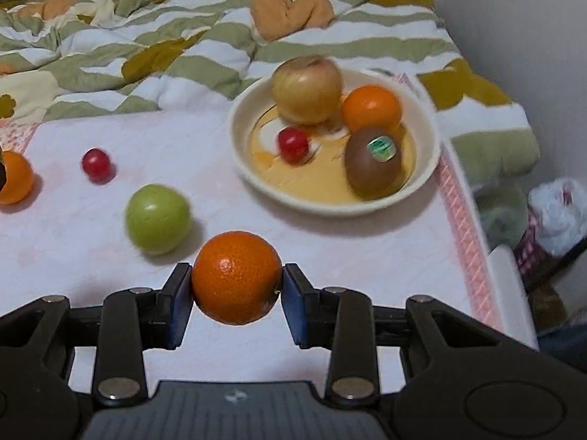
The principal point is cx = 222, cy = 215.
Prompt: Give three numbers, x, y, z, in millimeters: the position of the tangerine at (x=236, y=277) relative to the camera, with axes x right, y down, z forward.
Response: (0, 30, 118)

